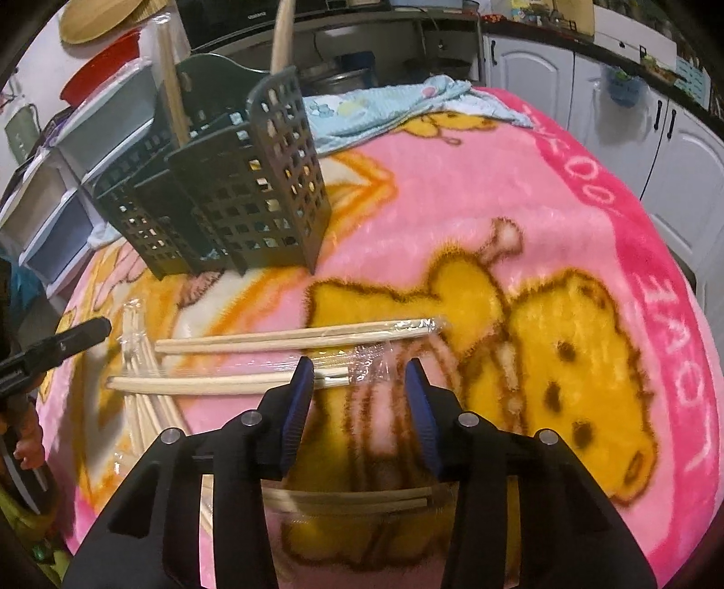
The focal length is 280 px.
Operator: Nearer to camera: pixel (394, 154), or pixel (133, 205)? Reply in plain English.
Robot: It's pixel (133, 205).
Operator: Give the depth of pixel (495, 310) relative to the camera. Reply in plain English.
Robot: Roughly 14.2 centimeters from the viewpoint.
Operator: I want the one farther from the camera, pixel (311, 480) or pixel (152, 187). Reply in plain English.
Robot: Pixel (152, 187), I'd say.
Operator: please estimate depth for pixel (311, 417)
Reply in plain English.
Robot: Its depth is about 12.8 centimeters.
